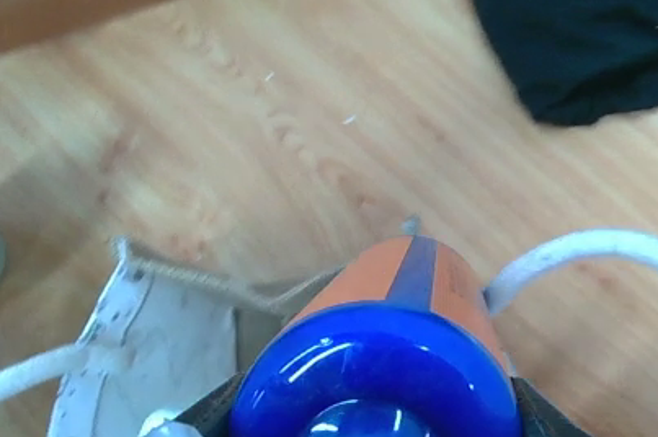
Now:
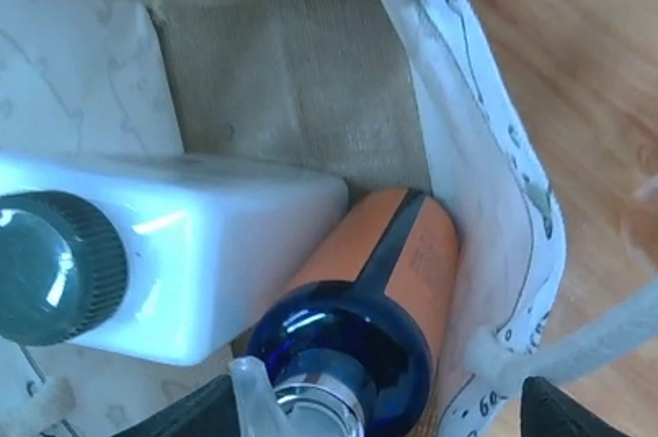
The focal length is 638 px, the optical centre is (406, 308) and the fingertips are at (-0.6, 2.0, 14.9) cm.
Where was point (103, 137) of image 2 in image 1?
[190, 399]
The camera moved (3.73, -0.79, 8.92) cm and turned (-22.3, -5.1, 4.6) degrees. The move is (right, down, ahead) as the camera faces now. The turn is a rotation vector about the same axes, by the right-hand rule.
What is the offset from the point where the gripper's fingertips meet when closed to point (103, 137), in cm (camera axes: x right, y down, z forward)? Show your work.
Match in image 1: (190, 399)
Lens distortion: small
Corrected for the turn = (190, 399) rotated by (22.3, 5.1, -4.6) degrees = (247, 163)
Shift in x = 247 - 103 = 144 px
Pixels from centre = 247 - 406 = -159 px
Depth = (focal length * move right - pixels from centre * move ahead) / shift = (638 * 3.73 - (-159) * 8.92) / 144 = (2379.74 - (-1418.28)) / 144 = 3798.02 / 144 = 26.4 cm
Right of the camera: about -12.7 cm
Down from the camera: about -7.2 cm
From the fingertips = (right, down, depth) - fingertips = (-12.7, -7.2, 26.4) - (-0.6, 2.0, 14.9) = (-12.1, -9.2, 11.5) cm
Between the fingers? no
